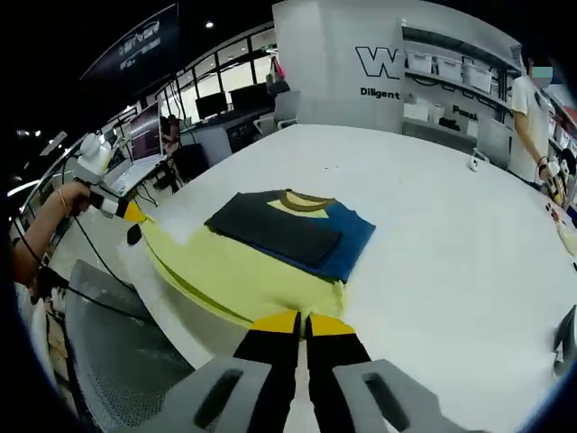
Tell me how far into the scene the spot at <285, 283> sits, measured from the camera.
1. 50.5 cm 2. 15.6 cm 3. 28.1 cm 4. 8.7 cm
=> 3
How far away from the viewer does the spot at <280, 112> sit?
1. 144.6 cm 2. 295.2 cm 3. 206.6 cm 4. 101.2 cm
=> 3
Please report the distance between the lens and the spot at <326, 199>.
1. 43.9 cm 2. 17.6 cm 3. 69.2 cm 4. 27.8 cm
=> 1
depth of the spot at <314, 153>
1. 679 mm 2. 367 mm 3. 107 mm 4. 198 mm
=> 1
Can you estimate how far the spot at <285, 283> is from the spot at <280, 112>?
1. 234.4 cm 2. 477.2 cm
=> 1
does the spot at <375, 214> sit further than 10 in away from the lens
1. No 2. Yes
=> 2
